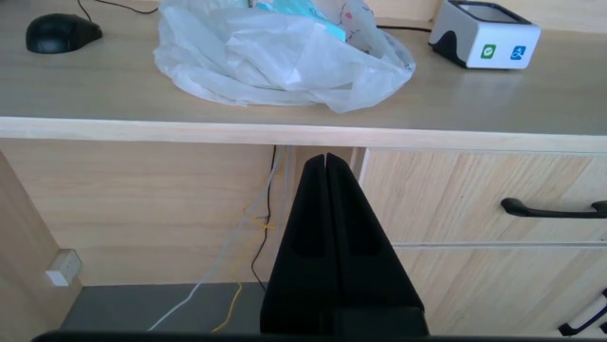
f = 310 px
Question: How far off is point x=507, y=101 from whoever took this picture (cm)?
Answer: 30.9 centimeters

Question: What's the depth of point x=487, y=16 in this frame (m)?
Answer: 0.413 meters

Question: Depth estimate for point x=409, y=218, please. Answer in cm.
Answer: 35.3 centimeters

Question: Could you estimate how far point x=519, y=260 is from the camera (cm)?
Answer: 38.3 centimeters

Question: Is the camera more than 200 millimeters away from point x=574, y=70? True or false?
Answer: true

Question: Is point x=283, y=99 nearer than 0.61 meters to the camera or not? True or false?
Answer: true

